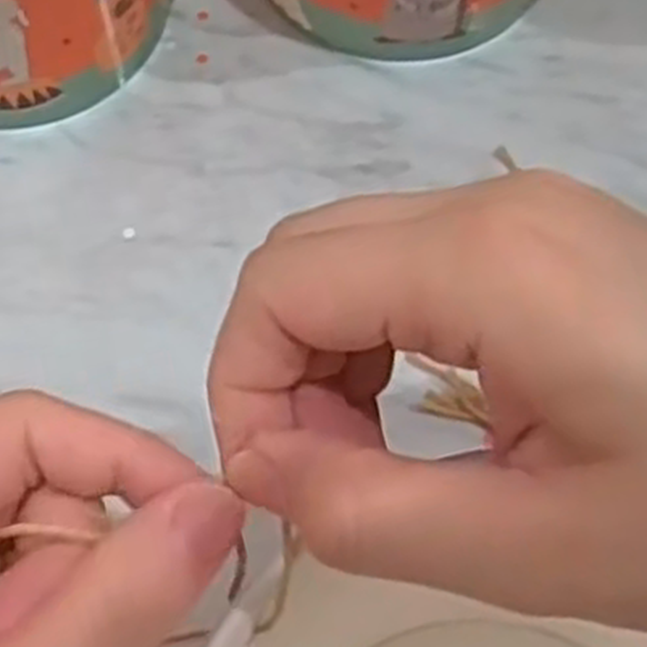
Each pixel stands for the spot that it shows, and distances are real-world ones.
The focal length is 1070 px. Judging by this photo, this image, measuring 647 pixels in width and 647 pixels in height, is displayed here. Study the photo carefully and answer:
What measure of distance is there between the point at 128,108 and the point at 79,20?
6.0 centimetres

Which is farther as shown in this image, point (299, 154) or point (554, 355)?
point (299, 154)

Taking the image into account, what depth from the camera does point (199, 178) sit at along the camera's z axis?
420 millimetres

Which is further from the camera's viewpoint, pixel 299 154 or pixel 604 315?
pixel 299 154

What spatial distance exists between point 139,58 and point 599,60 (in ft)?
0.626

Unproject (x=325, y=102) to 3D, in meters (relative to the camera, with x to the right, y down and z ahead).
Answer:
(0.001, -0.090, 0.430)

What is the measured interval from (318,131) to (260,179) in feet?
0.103

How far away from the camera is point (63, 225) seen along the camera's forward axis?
16.05 inches

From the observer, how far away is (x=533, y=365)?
176 mm

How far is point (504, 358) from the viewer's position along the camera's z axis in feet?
0.583

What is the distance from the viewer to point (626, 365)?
0.571ft

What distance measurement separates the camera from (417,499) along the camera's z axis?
18.5 centimetres

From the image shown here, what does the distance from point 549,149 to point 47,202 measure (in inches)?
7.78

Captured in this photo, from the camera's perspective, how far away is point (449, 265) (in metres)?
0.178

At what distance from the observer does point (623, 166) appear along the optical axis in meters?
0.421

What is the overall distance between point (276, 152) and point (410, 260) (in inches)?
9.85

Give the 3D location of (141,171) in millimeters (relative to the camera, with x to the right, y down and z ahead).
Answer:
(-73, -60, 420)

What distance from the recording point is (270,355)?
204 millimetres

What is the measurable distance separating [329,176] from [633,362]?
0.844 ft

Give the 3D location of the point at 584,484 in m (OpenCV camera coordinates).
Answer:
(0.041, 0.025, 0.179)

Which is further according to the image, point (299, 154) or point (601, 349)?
point (299, 154)
